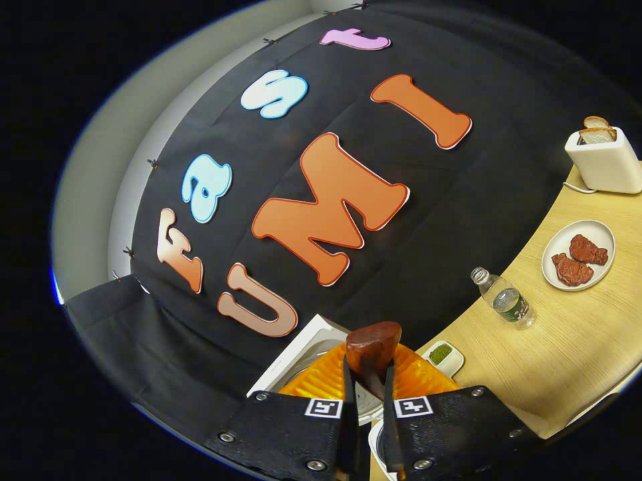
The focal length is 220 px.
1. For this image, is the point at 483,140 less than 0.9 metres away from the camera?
Yep.
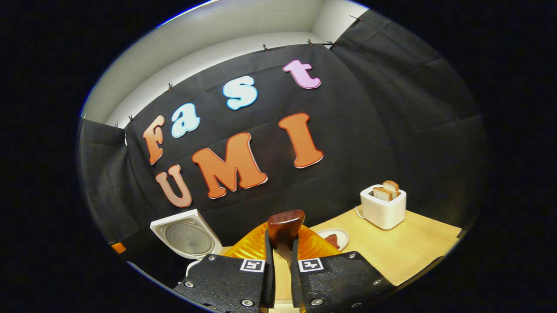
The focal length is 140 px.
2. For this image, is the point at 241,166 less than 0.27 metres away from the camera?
Nope.
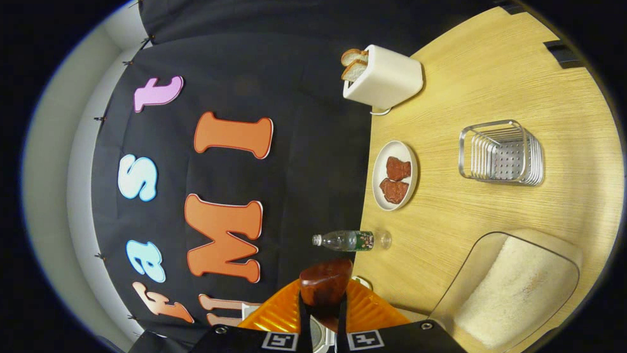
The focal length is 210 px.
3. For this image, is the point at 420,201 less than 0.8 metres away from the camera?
Yep.
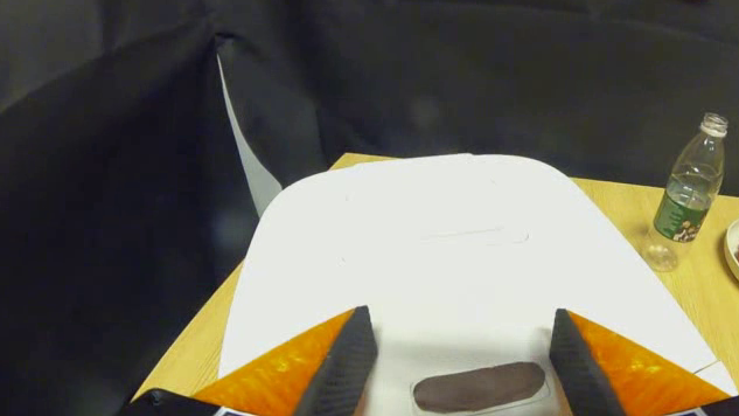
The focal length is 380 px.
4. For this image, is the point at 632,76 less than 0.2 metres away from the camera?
Nope.
